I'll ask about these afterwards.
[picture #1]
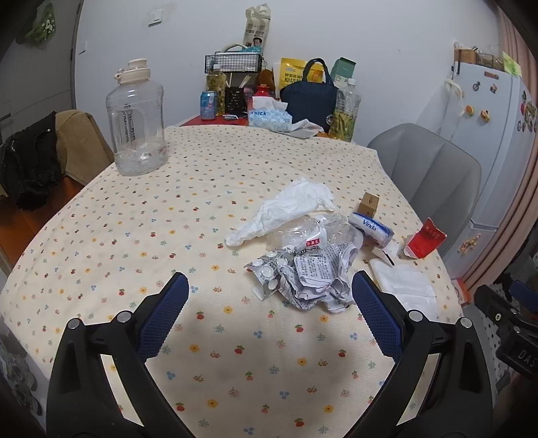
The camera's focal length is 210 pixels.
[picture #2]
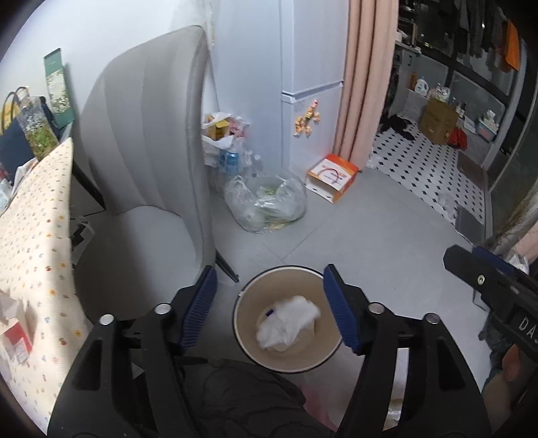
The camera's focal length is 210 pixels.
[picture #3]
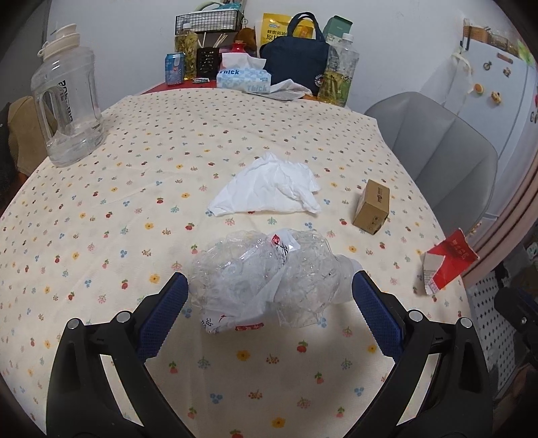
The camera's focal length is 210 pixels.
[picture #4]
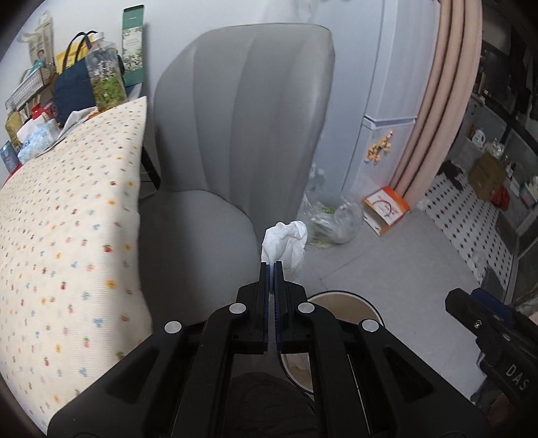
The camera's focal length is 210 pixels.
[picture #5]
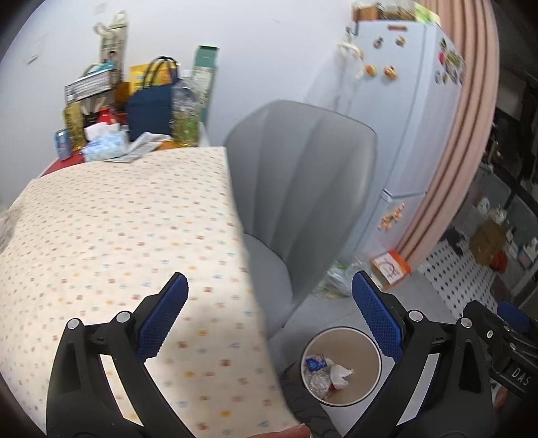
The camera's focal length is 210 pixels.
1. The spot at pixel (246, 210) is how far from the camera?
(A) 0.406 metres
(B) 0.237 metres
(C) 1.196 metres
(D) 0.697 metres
D
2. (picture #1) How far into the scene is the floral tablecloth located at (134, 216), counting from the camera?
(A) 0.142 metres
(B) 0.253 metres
B
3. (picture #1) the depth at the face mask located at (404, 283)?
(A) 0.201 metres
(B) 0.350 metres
A
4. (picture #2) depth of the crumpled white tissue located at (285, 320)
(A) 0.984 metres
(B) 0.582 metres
B
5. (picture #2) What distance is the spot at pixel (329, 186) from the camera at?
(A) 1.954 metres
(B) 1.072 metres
B
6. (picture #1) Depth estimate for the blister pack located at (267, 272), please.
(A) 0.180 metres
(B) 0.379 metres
A
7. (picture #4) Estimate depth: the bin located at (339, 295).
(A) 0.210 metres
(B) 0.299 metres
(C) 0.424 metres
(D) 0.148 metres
C
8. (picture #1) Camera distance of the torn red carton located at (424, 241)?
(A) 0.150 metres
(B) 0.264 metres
B
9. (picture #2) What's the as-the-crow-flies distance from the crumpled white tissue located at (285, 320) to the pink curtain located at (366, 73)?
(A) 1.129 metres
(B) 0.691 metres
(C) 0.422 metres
A
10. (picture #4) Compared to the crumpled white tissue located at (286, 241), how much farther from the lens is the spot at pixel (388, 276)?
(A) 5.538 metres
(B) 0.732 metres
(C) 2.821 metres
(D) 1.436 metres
B
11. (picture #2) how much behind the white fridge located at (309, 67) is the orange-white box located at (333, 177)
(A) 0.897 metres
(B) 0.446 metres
B
